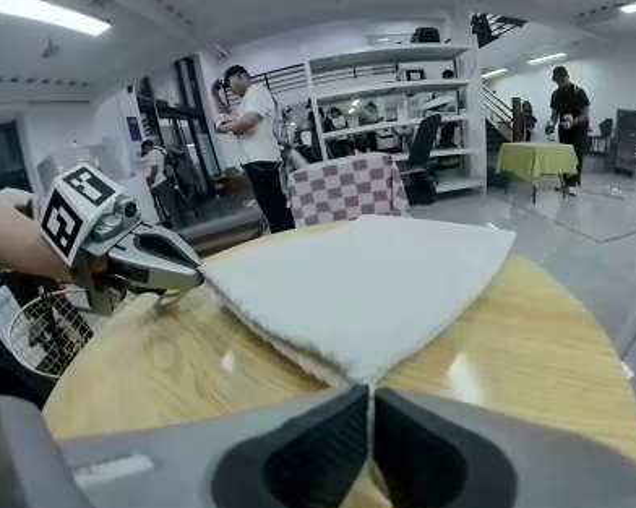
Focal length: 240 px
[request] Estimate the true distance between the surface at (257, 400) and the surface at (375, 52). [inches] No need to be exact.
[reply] About 129 in.
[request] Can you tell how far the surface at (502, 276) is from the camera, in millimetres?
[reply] About 197 mm.
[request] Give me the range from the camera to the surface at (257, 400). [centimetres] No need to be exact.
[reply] About 17 cm.
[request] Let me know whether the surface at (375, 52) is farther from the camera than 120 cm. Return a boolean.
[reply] True
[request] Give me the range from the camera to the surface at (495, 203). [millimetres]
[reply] About 2440 mm.
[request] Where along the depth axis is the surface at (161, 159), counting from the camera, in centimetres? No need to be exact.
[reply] About 407 cm.
